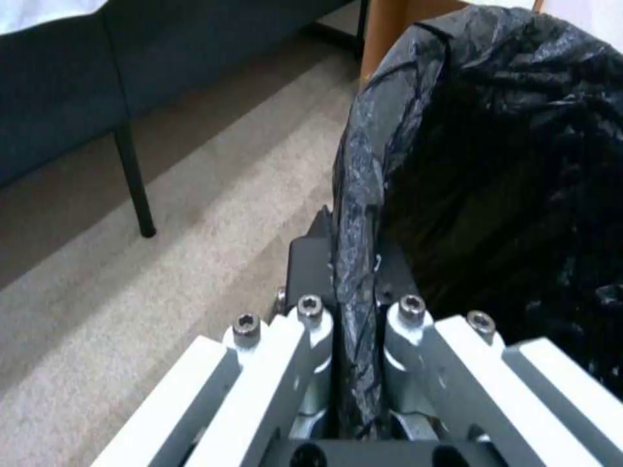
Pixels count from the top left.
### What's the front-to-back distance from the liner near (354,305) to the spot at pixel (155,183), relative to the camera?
It's 23.6 in farther away.

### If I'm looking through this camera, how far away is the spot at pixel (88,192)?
About 25.9 in.

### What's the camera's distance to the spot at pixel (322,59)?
It's roughly 47.6 in from the lens.

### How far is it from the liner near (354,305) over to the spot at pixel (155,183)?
Estimated: 27.7 in.

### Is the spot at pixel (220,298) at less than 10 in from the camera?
no

